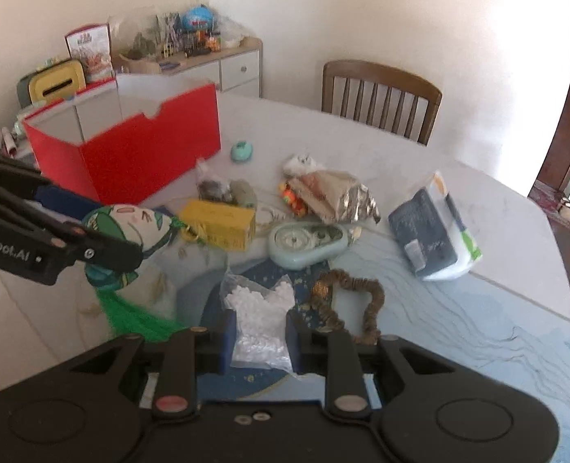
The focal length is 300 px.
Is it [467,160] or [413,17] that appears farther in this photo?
[467,160]

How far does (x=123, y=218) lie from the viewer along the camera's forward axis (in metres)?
0.167

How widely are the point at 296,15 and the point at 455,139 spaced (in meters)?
0.806

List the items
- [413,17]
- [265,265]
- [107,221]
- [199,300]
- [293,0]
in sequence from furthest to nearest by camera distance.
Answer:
[293,0] > [413,17] > [265,265] > [199,300] > [107,221]

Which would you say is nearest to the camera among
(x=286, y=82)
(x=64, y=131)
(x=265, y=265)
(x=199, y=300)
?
(x=199, y=300)

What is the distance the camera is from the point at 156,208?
13.35 inches

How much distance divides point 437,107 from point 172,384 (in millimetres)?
1141

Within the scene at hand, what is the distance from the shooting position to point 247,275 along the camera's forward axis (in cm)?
27.4

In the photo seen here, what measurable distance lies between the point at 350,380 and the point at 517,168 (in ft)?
4.425

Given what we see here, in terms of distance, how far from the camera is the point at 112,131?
0.267 metres

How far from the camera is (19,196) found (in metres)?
0.147

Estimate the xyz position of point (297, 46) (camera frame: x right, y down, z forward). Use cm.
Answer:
(6.4, -77.5, 110.9)

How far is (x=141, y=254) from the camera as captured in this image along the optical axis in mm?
161

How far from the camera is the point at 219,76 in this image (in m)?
0.994

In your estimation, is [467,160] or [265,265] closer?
[265,265]

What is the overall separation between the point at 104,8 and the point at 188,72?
0.460 metres

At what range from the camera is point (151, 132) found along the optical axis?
1.037 ft

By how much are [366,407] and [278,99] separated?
4.623 ft

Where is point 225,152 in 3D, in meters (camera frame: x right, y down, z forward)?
(-0.088, -0.120, 0.442)

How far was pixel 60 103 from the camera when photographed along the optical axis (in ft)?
1.284

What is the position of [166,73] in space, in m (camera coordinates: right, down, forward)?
(-0.344, -0.481, 0.775)

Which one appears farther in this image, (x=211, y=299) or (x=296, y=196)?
(x=296, y=196)

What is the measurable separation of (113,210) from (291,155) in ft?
1.024
